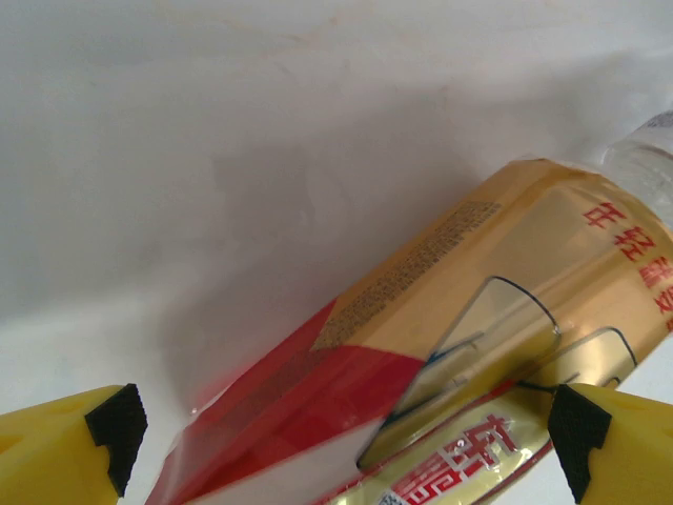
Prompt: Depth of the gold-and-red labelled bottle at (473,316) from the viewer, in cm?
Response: ~9 centimetres.

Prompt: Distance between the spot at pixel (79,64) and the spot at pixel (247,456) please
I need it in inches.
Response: ~5 inches.

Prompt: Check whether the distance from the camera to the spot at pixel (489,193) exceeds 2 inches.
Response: Yes.

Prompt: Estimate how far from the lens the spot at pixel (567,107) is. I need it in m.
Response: ~0.15 metres.

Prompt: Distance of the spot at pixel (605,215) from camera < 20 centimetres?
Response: Yes.

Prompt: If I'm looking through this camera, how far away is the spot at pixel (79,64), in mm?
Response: ~118 millimetres.

